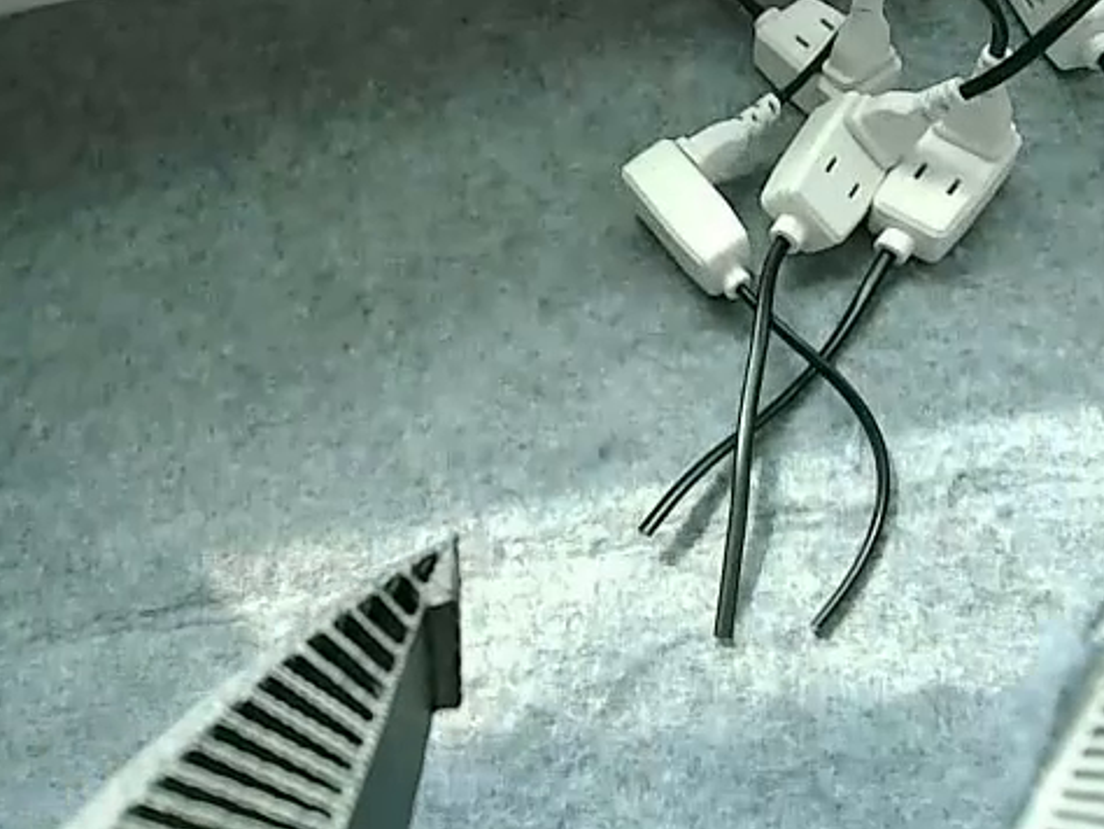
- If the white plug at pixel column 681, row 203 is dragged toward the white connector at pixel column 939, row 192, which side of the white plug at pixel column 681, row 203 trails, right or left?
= left
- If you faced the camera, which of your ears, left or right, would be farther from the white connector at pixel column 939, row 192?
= right
